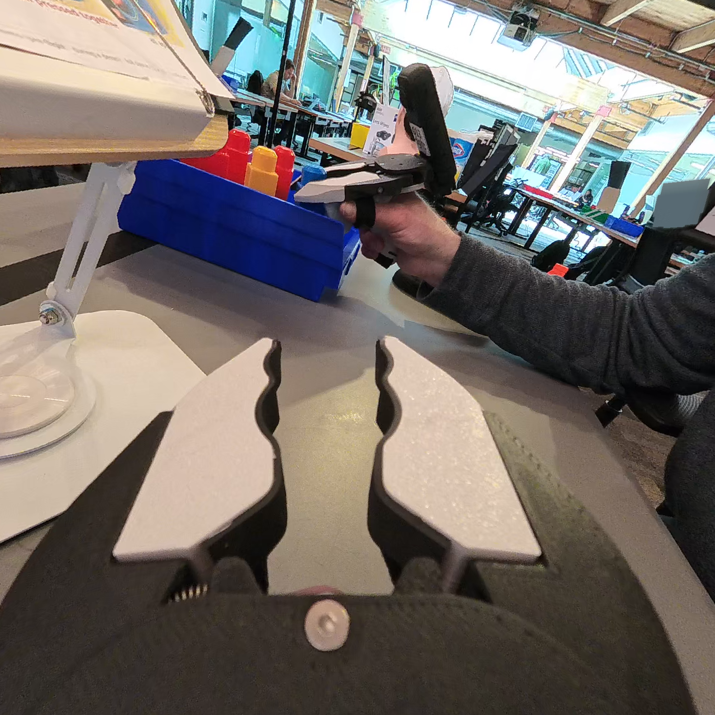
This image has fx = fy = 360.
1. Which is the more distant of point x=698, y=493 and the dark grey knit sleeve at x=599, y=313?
The dark grey knit sleeve at x=599, y=313
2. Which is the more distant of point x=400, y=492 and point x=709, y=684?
Point x=709, y=684
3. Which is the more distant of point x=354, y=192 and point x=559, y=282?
Point x=559, y=282
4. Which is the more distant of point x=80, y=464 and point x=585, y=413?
Point x=585, y=413
